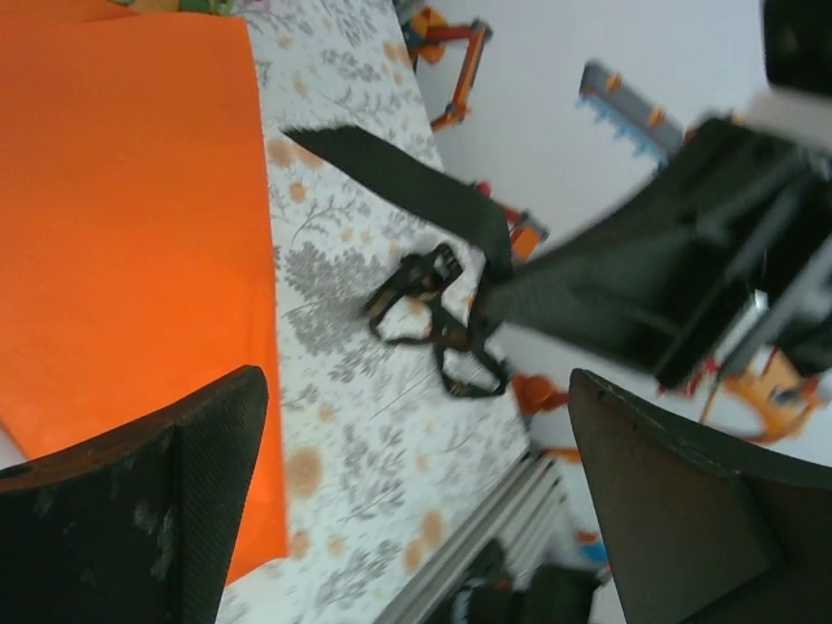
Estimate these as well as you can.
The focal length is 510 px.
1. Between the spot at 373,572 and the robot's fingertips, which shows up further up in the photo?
In the photo, the robot's fingertips appear further up.
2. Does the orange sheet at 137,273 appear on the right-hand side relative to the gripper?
no
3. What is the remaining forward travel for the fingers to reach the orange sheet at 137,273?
Something like 12.9 centimeters.
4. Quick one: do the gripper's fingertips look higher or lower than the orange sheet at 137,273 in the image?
In the image, the gripper's fingertips appear lower than the orange sheet at 137,273.
